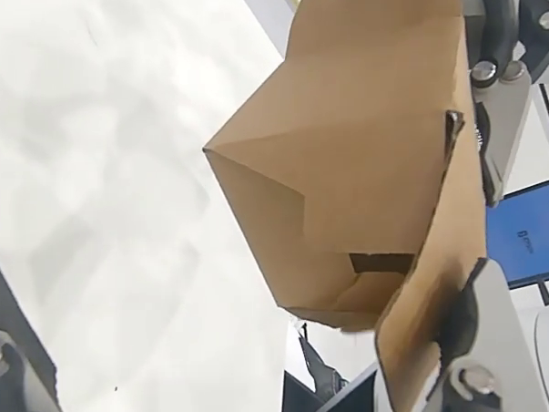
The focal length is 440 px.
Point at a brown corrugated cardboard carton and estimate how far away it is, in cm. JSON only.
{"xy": [350, 170], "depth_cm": 11.9}
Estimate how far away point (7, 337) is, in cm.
8.3
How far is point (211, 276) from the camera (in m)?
0.371
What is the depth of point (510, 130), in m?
0.154
